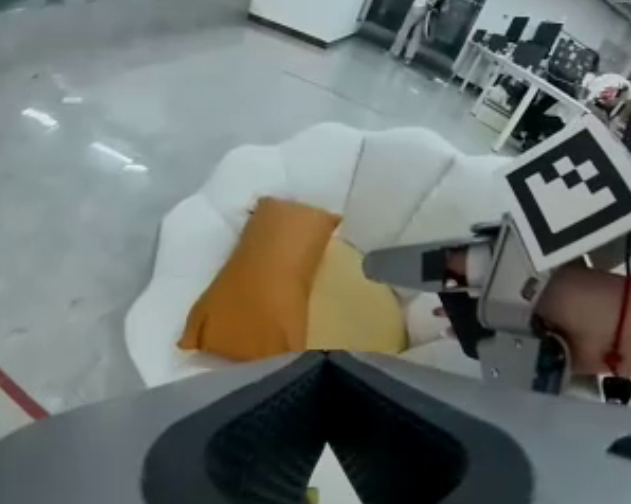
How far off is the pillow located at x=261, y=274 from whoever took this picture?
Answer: 18.8 inches or so.
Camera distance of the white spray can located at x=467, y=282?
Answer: I can't tell, because I don't see any white spray can.
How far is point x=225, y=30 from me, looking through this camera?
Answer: Roughly 97.9 inches.
